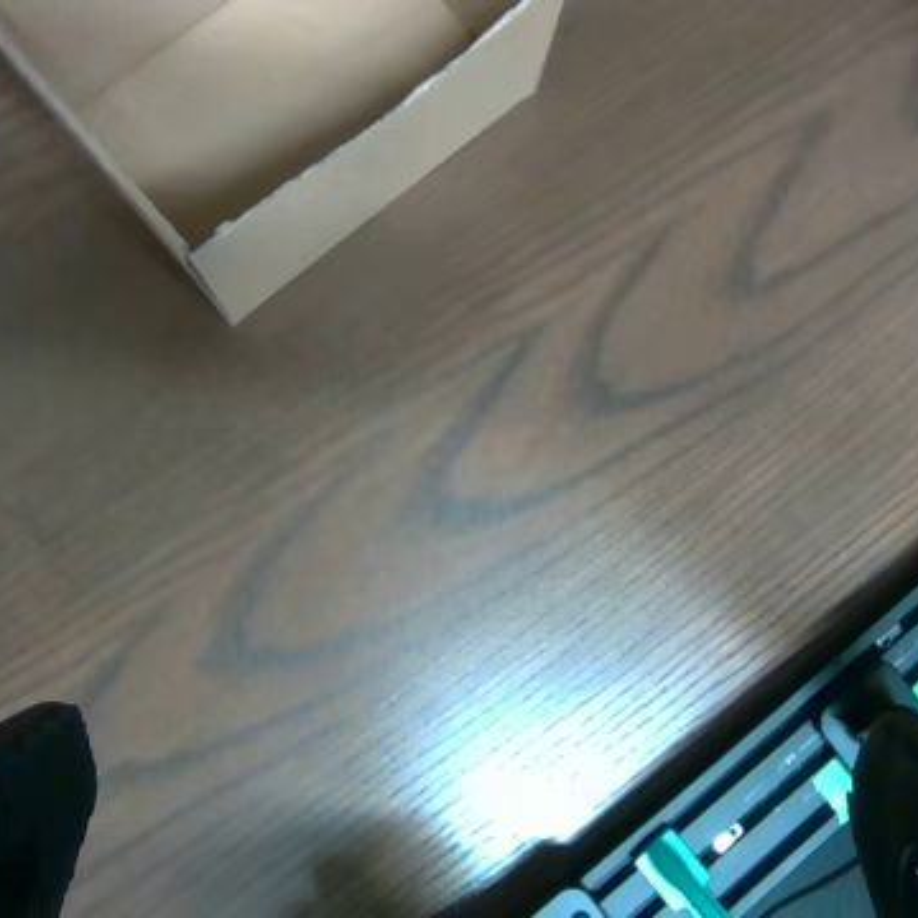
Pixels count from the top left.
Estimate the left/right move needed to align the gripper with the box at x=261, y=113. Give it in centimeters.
left by 10.0 centimetres
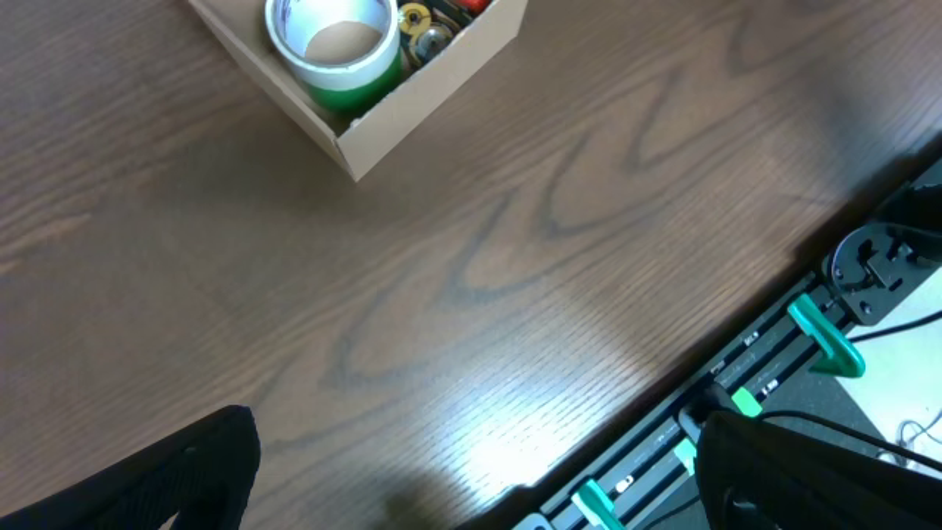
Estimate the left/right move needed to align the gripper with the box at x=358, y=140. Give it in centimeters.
left by 7.8 centimetres
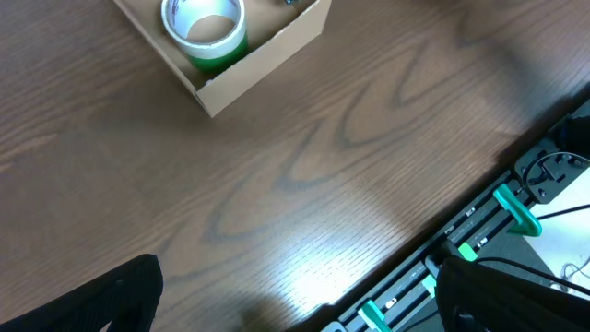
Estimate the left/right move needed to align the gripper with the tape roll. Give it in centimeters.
left by 9.4 centimetres
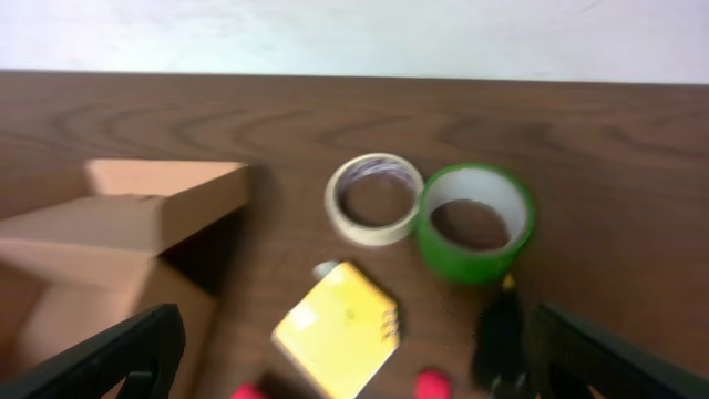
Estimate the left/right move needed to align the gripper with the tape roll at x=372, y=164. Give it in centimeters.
right by 2.0 centimetres
